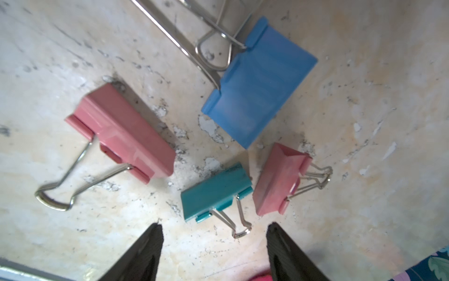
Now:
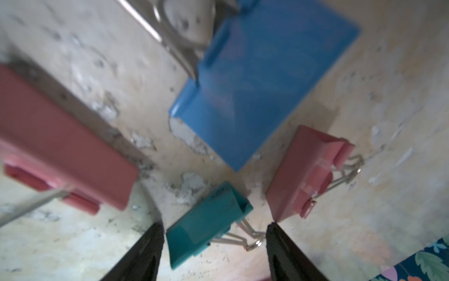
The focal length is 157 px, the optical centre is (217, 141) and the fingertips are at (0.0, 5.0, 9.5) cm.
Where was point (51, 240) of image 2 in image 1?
[110, 207]
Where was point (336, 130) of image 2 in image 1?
[322, 127]
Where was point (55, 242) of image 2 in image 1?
[113, 208]
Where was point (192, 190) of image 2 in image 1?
[212, 172]
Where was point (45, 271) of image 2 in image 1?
[101, 234]
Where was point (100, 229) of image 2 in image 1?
[143, 200]
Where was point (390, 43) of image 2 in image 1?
[356, 60]
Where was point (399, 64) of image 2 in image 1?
[367, 74]
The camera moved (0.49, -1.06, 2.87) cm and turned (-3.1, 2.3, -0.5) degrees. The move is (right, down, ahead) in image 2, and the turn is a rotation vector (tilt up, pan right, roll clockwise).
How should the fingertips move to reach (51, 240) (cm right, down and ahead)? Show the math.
Match in image 1: (110, 207)
Lens distortion: small
Corrected for the turn = (110, 207) rotated by (3.1, -2.3, 0.5) degrees = (102, 198)
Shift in x = 102 − 51 = 51 px
Pixels from centre = 102 − 217 = -115 px
Depth = (focal length × move right − pixels from centre × move ahead) ÷ shift = (157 × 0.49 − (-115) × 2.87) ÷ 51 = (76.93 − (-330.05)) ÷ 51 = 406.98 ÷ 51 = 8.0 cm
Right of the camera ≈ -8.5 cm
Down from the camera ≈ 4.8 cm
Offset = (right, down, depth) − fingertips = (-8.5, 4.8, 8.0) − (0.0, 5.0, 9.5) = (-8.5, -0.2, -1.5) cm
Between the fingers? no
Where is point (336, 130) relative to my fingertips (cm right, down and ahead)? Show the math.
Match in image 1: (322, 127)
Lens distortion: small
Corrected for the turn = (322, 127) rotated by (3.1, -2.3, 0.5) degrees = (314, 120)
Shift in x = 314 − 336 = -22 px
Pixels from centre = 314 − 217 = 97 px
Depth = (focal length × move right − pixels from centre × move ahead) ÷ shift = (157 × 0.49 − 97 × 2.87) ÷ (-22) = (76.93 − 278.39) ÷ (-22) = -201.46 ÷ (-22) = 9.2 cm
Right of the camera = (x − centre x) × depth ÷ focal length = (336 − 217) × 9.2 ÷ 157 = 7.0 cm
Down from the camera = (y − centre y) × depth ÷ focal length = (130 − 141) × 9.2 ÷ 157 = -0.6 cm
Offset = (right, down, depth) − fingertips = (7.0, -0.6, 9.2) − (0.0, 5.0, 9.5) = (7.0, -5.6, -0.3) cm
Between the fingers? no
